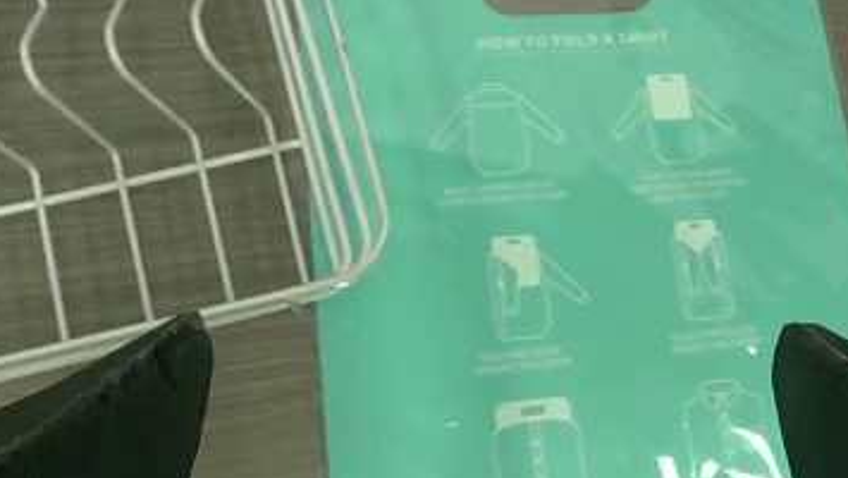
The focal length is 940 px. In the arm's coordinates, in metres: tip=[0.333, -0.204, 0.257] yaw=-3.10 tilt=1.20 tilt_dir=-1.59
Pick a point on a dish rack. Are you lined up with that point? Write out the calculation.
Dish rack: pixel (60, 115)
Where the gripper would land if it went straight down: (414, 462)
Offset right in the picture: about -0.150 m
Offset up in the picture: about 0.138 m
Picture right, in the arm's axes = (cos(yaw), sin(yaw)) = (cos(-3.10), sin(-3.10)) = (-0.999, -0.042)
Picture up, in the arm's axes = (-sin(yaw), cos(yaw)) = (0.042, -0.999)
Move = offset right * picture right + offset up * picture up = -0.150 * (-0.999, -0.042) + 0.138 * (0.042, -0.999) = (0.156, -0.132) m
New position = tip + move = (0.333, -0.204) + (0.156, -0.132) = (0.489, -0.336) m
Distance to move = sqrt(0.156^2 + (-0.132)^2) = 0.204 m
Lined up (within 0.02 m)? 0.204 >= 0.02, so no
